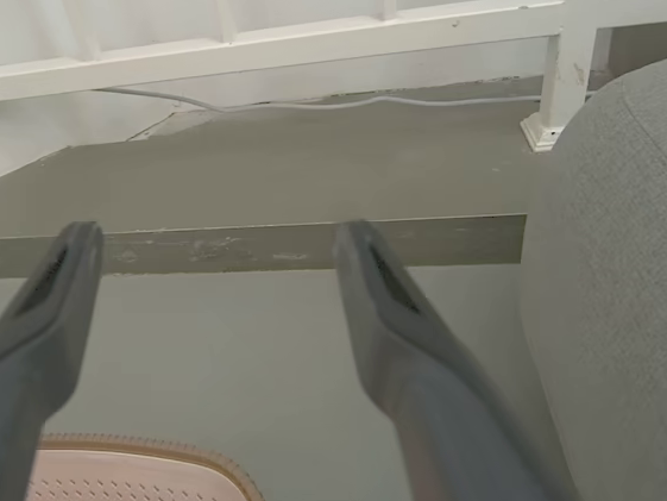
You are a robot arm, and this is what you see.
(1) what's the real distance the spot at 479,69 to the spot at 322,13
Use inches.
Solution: Approx. 9.9 inches
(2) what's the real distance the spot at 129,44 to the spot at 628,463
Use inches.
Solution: Approx. 34.0 inches
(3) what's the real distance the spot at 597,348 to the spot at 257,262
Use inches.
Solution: Approx. 17.1 inches
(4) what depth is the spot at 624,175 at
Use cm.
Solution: Approx. 37.5 centimetres
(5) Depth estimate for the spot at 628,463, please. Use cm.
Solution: Approx. 35.0 centimetres
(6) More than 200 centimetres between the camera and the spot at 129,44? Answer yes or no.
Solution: No
